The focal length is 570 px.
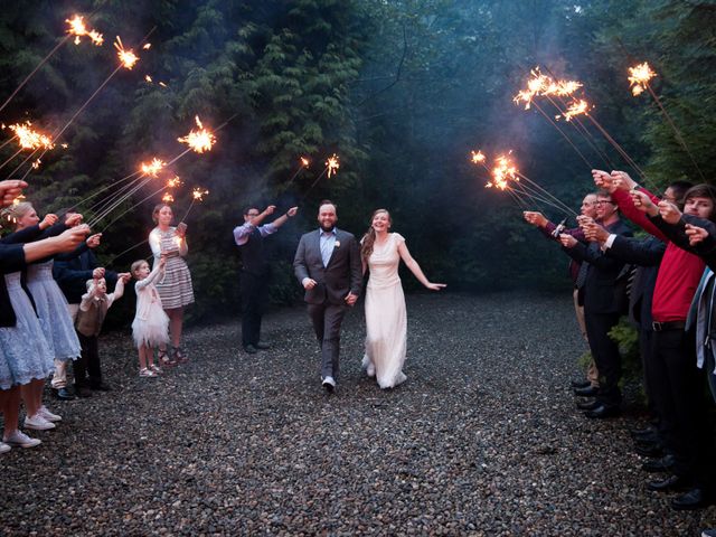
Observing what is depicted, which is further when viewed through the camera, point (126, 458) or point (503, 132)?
point (503, 132)

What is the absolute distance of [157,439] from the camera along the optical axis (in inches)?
223

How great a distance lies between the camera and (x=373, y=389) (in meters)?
7.15

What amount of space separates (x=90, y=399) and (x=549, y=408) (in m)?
5.47

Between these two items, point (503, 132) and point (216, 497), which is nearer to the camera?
point (216, 497)

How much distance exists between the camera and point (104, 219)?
11.9 meters

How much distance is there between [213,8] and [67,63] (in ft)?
10.3

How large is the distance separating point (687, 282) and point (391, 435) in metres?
2.96

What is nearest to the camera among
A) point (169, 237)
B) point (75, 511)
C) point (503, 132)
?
point (75, 511)

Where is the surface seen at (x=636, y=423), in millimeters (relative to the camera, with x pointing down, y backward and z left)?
(1565, -5707, -2808)

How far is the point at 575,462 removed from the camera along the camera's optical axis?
483 cm

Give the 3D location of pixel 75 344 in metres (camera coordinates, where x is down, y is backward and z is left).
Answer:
(0.82, -6.11, 3.05)

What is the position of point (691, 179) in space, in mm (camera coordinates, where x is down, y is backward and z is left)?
(-859, -5457, -3225)

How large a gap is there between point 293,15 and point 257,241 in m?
6.88

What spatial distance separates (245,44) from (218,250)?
457 cm

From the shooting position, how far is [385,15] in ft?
51.7

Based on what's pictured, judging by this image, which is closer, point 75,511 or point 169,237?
point 75,511

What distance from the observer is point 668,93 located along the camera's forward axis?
34.6 ft

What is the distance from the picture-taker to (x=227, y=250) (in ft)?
43.2

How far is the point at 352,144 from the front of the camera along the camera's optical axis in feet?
47.4

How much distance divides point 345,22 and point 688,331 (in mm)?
12611

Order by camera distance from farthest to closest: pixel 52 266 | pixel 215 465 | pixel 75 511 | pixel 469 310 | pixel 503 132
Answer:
pixel 503 132 → pixel 469 310 → pixel 52 266 → pixel 215 465 → pixel 75 511

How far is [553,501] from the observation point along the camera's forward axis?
4.17 meters
